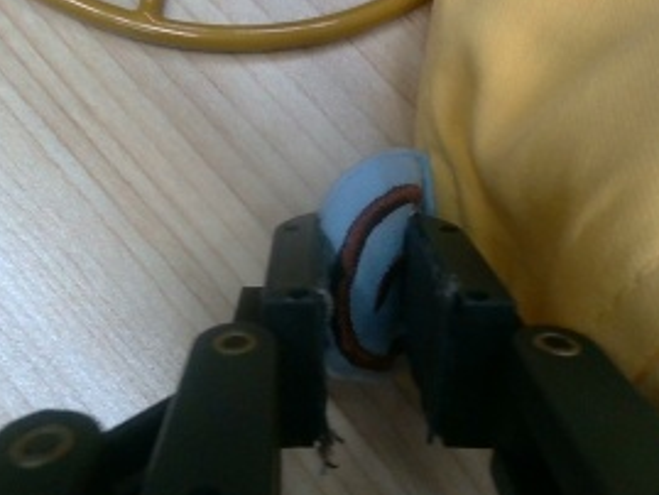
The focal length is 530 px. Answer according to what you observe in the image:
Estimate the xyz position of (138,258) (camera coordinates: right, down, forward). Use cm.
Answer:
(-3.9, 0.2, 10.7)

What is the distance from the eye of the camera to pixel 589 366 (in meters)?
0.064

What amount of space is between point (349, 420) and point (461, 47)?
0.076 meters

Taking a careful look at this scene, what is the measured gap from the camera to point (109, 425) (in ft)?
0.335

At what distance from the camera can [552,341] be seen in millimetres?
70

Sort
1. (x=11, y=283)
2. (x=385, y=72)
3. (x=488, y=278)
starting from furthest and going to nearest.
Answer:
(x=385, y=72) > (x=11, y=283) > (x=488, y=278)

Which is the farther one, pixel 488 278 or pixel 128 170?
pixel 128 170

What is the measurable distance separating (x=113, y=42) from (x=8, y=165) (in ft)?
0.110

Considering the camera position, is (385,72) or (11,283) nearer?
(11,283)

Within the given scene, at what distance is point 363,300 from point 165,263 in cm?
4.3

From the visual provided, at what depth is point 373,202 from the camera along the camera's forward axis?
0.093m

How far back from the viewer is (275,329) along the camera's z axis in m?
0.072

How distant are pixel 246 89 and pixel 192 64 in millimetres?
13

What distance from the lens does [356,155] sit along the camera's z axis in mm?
119

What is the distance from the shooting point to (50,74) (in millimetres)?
108

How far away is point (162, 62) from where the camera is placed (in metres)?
0.112

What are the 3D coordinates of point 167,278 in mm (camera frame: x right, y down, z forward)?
(-33, 6, 108)
